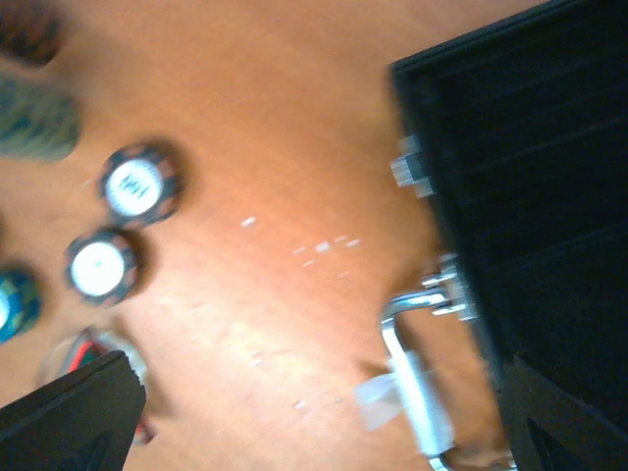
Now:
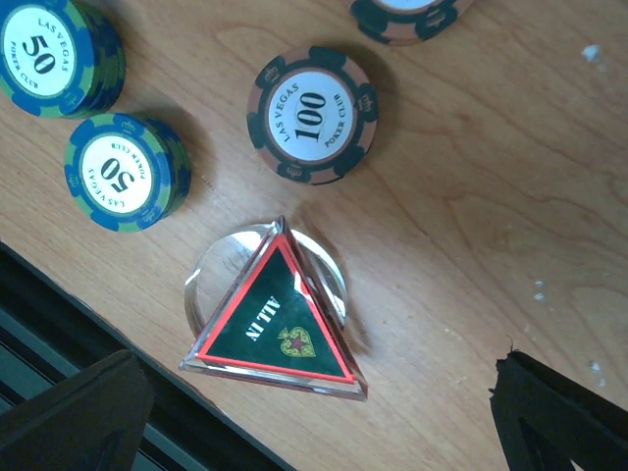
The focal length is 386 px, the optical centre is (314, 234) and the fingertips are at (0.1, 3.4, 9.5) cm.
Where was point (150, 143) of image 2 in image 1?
[8, 288]
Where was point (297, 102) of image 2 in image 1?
[89, 261]
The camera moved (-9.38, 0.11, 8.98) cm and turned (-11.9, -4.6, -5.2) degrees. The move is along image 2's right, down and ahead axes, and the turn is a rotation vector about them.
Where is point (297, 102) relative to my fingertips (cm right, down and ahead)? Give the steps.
Match in image 1: (89, 261)
Lens distortion: small
Without the rotation = (89, 261) rotated by (11.9, 4.6, 5.2) degrees = (128, 162)
Parallax in x = 128 − 297 = -169 px
Pixels from centre = 128 − 314 = -186 px
Depth = (focal length × move right − pixels from centre × move ahead) / parallax = (386 × (-9.38) − (-186) × 8.98) / (-169) = (-3620.68 − (-1670.28)) / (-169) = -1950.4 / (-169) = 11.5 cm
Right of the camera = (x − centre x) × depth / focal length = (297 − 314) × 11.5 / 386 = -0.5 cm
Down from the camera = (y − centre y) × depth / focal length = (102 − 234) × 11.5 / 386 = -3.9 cm
From the fingertips = (right, down, depth) − fingertips = (-0.5, -3.9, 11.5) − (0.1, 3.4, 9.5) = (-0.6, -7.3, 2.0) cm
Would the fingertips close on that exact spot? no
